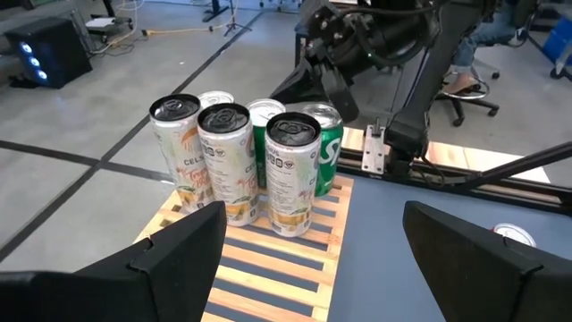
If the wrist camera rolled 180 degrees about its lens axis, on which side of the green can near 320,111 would the silver can near 173,112 appear, left or right?
Right

A box must be placed so both the green can near 320,111 and the silver can near 173,112 are to its right in the image. Which one should it sit just beside, the green can near 320,111 or the silver can near 173,112?
The silver can

